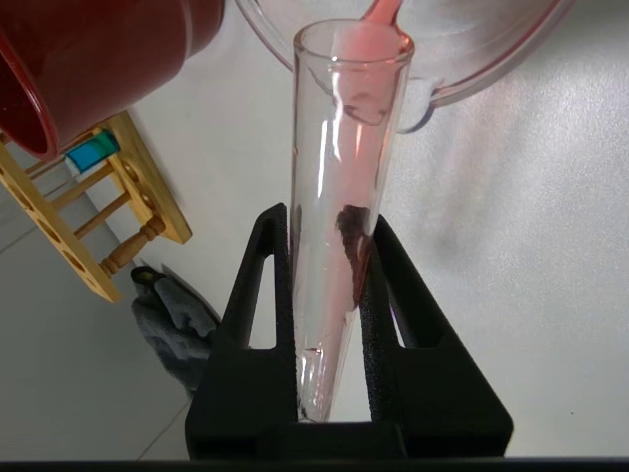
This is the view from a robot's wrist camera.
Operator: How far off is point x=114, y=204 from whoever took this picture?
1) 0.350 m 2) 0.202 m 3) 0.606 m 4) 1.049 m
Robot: 1
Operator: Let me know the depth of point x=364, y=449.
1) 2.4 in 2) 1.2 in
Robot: 1
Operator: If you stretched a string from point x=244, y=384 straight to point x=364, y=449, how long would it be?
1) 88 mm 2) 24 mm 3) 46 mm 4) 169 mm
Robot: 2
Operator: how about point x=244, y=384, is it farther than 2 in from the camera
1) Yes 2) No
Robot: 1
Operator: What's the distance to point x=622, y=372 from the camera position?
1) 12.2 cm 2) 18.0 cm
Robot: 2
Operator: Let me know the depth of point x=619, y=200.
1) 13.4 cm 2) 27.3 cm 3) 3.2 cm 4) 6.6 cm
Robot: 1
